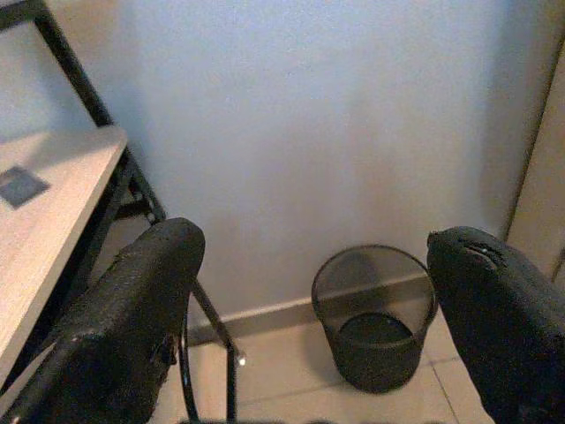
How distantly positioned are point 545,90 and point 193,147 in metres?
0.673

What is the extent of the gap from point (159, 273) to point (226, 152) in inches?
24.64

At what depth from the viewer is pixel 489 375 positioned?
73mm

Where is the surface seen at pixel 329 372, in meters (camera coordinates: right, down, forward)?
(0.110, 0.406, 0.911)

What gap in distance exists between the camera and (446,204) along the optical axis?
2.758ft

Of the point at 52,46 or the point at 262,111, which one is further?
the point at 262,111

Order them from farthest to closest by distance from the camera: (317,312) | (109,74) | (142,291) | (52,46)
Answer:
1. (317,312)
2. (109,74)
3. (52,46)
4. (142,291)

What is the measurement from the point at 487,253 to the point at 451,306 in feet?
0.056

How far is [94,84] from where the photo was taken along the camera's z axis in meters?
0.566

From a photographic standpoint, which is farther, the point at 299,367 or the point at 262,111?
the point at 299,367

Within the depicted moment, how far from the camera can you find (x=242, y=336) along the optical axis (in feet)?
3.355

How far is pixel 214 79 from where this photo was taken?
595mm

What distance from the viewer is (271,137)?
0.673 m

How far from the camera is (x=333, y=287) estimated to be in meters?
0.954

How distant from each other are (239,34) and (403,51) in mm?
275

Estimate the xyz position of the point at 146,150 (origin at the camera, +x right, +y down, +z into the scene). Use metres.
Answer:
(-0.253, -0.110, 0.649)

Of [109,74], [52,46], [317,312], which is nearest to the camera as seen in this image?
[52,46]

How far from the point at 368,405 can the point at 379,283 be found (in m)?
0.292

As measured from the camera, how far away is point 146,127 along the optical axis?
623 mm

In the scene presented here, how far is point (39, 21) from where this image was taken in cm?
45.6

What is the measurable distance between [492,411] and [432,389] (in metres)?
0.923

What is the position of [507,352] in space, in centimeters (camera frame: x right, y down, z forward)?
(4.2, 2.7, 6.8)

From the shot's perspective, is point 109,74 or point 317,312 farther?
point 317,312
